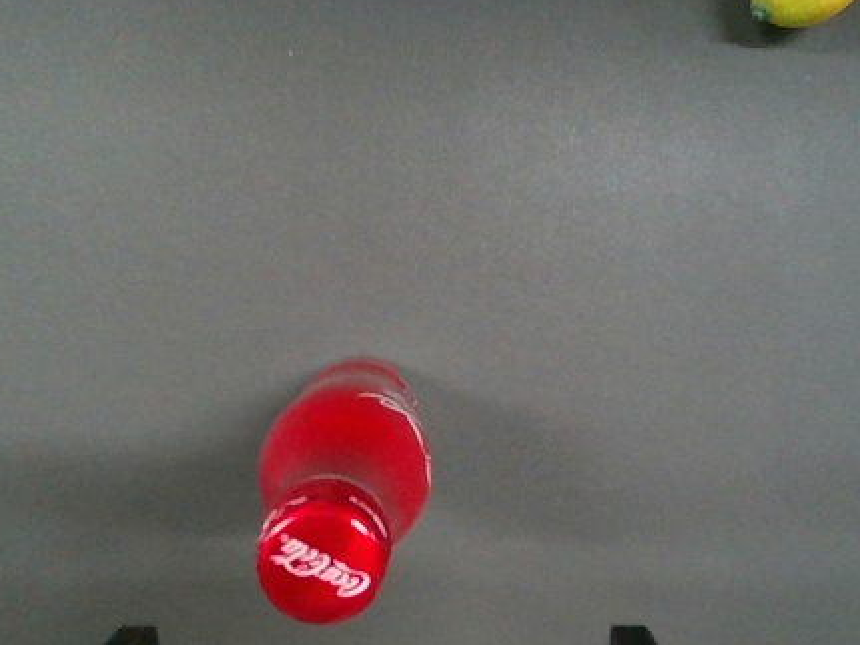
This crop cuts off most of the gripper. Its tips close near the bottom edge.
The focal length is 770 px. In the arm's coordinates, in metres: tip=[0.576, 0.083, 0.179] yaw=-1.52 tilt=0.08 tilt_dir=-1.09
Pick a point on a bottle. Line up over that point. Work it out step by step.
Bottle: at (342, 488)
Where the gripper would land: (376, 456)
Gap right in the picture ~ -0.007 m
Gap up in the picture ~ 0.028 m (measured parallel to the ground, though from here the point appears below the landing spot)
Picture right, in the arm's axes = (cos(yaw), sin(yaw)) = (cos(-1.52), sin(-1.52)) = (0.051, -0.999)
Picture up, in the arm's axes = (-sin(yaw), cos(yaw)) = (0.999, 0.051)
Move = gap right * picture right + gap up * picture up = -0.007 * (0.051, -0.999) + 0.028 * (0.999, 0.051) = (0.028, 0.008) m
New position = tip + move = (0.576, 0.083) + (0.028, 0.008) = (0.604, 0.091) m
Distance to move = sqrt(0.028**2 + 0.008**2) = 0.029 m
Lined up before the move (within 0.02 m)? 0.029 >= 0.02, so no
